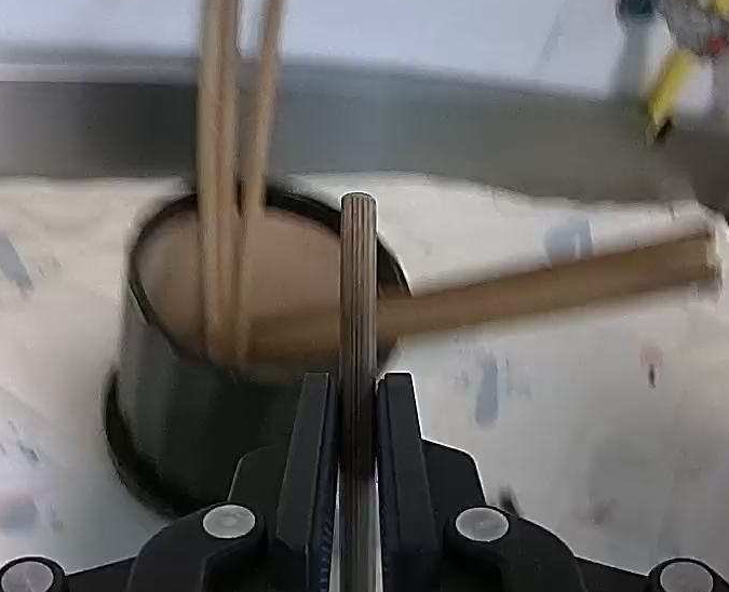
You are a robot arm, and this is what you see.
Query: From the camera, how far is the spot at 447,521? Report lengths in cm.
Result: It's 8.5 cm away.
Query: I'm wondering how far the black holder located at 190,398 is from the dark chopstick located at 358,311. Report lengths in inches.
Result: I get 3.8 in.
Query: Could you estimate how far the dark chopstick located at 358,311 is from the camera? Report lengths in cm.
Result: 13.7 cm or so.
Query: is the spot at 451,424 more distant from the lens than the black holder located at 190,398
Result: yes
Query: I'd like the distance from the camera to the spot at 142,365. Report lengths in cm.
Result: About 22.0 cm.
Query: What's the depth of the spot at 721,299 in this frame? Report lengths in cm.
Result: The depth is 49.4 cm.
